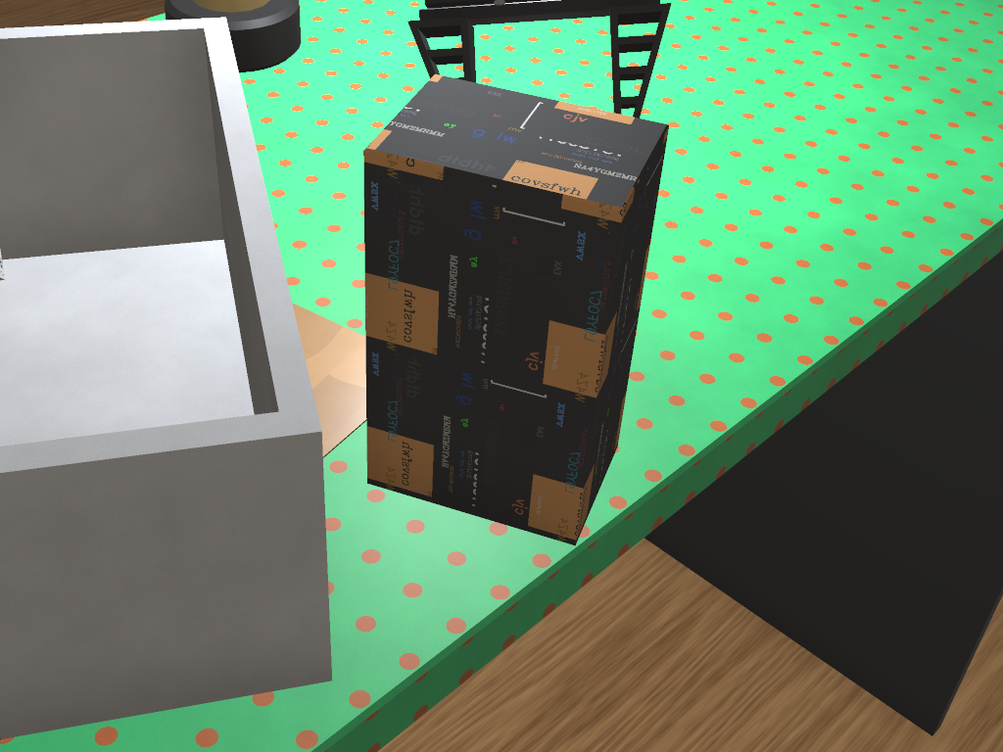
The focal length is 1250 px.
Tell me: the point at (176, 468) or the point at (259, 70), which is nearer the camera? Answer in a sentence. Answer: It looks like the point at (176, 468) is nearer.
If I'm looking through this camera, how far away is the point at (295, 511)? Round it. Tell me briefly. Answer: Around 39 cm.
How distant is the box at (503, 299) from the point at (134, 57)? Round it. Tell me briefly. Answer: Just about 25 cm.
